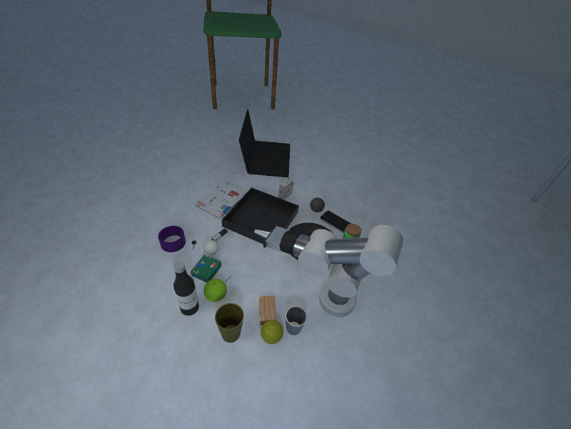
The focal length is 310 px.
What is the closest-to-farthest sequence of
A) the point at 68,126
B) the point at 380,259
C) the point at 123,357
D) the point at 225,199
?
the point at 380,259
the point at 123,357
the point at 225,199
the point at 68,126

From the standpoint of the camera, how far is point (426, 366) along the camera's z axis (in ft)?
3.148

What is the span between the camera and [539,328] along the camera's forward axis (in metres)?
1.085

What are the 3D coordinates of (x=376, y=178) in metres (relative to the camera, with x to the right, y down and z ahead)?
(0.475, -0.188, 1.636)

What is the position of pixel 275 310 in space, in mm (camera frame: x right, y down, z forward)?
(-34, 311, 1017)

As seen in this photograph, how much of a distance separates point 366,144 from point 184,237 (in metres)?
1.206

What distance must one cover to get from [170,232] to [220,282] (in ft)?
1.126

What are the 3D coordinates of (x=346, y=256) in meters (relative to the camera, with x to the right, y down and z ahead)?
(0.170, 0.116, 0.873)

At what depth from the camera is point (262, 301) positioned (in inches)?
40.83

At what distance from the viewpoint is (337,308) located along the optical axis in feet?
3.402

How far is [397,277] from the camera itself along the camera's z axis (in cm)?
119.0

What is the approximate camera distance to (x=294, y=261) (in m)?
1.206

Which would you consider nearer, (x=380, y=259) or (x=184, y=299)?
(x=380, y=259)

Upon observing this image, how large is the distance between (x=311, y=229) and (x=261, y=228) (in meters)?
0.210

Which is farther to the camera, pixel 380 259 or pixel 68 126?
pixel 68 126

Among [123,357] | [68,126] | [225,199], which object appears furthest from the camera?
[68,126]

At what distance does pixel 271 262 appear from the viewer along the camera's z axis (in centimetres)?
119.2

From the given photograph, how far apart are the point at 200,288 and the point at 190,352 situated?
21.8cm

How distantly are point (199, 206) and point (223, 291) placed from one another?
46.9cm

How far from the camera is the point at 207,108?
2.035 meters

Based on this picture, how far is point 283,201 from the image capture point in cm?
139.2

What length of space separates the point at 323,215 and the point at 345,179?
313 millimetres

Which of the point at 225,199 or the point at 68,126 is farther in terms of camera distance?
the point at 68,126
